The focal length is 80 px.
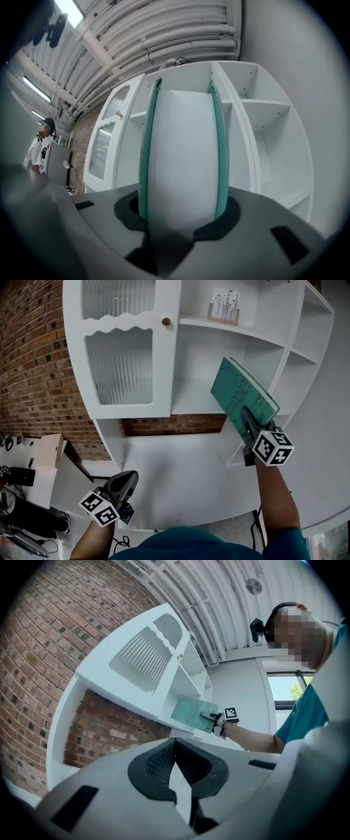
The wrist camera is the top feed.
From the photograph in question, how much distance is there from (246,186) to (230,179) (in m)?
0.112

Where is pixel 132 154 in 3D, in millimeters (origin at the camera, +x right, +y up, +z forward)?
(-180, -57, 313)

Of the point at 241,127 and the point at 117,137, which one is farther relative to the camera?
the point at 117,137

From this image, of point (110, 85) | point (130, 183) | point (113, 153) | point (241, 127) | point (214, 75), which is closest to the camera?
point (241, 127)

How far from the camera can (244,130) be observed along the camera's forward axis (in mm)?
178

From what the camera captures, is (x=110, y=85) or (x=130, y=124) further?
(x=110, y=85)

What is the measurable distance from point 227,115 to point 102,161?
501 millimetres

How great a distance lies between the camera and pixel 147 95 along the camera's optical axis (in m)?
0.430

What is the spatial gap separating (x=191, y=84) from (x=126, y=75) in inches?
46.90

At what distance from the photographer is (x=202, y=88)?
1.551ft

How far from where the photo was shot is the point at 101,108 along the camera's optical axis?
3.721ft

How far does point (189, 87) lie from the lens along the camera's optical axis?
47.1cm

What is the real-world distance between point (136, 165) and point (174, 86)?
49.7cm

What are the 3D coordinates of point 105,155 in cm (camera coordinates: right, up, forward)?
(-28.2, -5.9, 26.5)

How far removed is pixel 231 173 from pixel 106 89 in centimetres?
186.1

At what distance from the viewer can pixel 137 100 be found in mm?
355

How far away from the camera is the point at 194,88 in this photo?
47.5cm

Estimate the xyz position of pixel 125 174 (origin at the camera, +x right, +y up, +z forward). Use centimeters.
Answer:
(-19.0, -12.9, 26.6)

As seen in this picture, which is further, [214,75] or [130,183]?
[214,75]

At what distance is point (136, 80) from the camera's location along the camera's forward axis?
384 mm

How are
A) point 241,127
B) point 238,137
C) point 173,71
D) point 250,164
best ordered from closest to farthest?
point 250,164, point 241,127, point 238,137, point 173,71

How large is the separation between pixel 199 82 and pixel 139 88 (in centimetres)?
34.3

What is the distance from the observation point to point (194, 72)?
1.258ft
